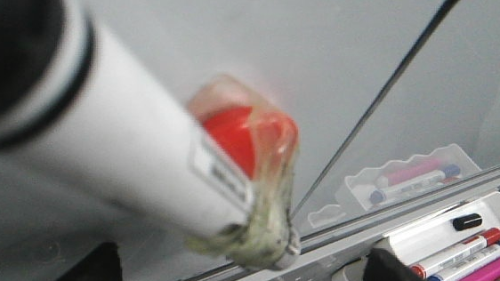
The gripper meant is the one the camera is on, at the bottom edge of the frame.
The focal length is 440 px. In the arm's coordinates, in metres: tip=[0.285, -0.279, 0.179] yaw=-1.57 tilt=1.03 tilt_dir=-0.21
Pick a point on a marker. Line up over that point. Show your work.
Marker: pixel (446, 258)
Going straight down, the gripper lands at: (244, 276)
Error right in the picture ≈ 0.305 m
Error up in the picture ≈ 0.143 m
Picture right, in the arm's axes = (cos(yaw), sin(yaw)) = (cos(-1.57), sin(-1.57)) = (0.001, -1.000)
Picture up, in the arm's axes = (-sin(yaw), cos(yaw)) = (1.000, 0.001)
Move = error right · picture right + error up · picture up = 0.305 · (0.001, -1.000) + 0.143 · (1.000, 0.001) = (0.143, -0.305) m
Target = tip + move = (0.285, -0.279) + (0.143, -0.305) = (0.428, -0.584) m
Length of the move = √(0.143² + (-0.305)²) = 0.337 m
Lined up to begin with (within 0.02 m)? 0.337 ≥ 0.02, so no
